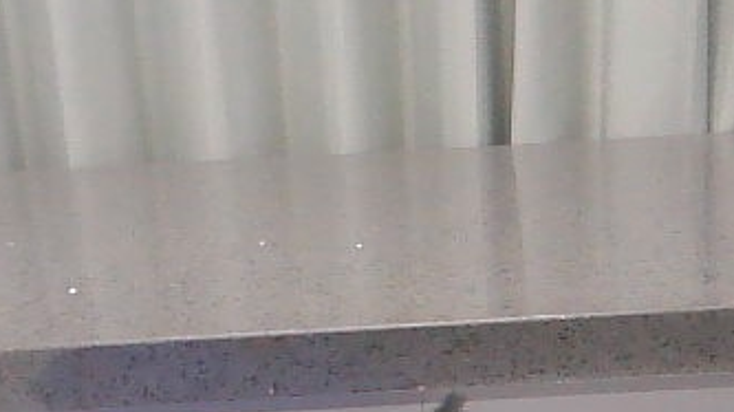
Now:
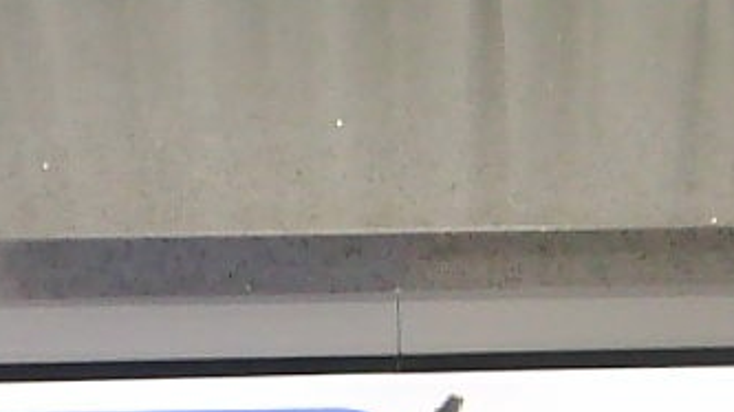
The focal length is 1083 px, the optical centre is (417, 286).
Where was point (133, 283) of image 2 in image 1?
[155, 390]
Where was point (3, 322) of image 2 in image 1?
out of view
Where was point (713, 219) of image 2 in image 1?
[733, 302]
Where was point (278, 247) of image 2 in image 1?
[299, 347]
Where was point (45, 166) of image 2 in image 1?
[71, 292]
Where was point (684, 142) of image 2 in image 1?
[698, 245]
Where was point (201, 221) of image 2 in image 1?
[223, 327]
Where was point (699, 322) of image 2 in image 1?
[729, 411]
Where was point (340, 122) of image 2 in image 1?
[359, 245]
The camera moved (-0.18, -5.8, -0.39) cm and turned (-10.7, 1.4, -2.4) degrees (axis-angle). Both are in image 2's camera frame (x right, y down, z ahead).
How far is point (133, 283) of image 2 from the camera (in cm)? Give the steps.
In image 1: (155, 390)
Lens distortion: small
With the camera's turn undone = (155, 390) rotated by (10.7, -1.4, 2.4) degrees = (127, 175)
Parallax in y = 175 - 283 = -108 px
Pixels from centre = 175 - 286 = -111 px
Depth = (focal length * move down - pixels from centre * move ahead) / parallax = (1083 * (-5.8) - (-111) * (-0.39)) / (-108) = (-6281.4 - 43.29) / (-108) = -6324.69 / (-108) = 58.6 cm
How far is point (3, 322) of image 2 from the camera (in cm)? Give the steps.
In image 1: out of view, so can't triangulate
Estimated depth ≈ 60.1 cm
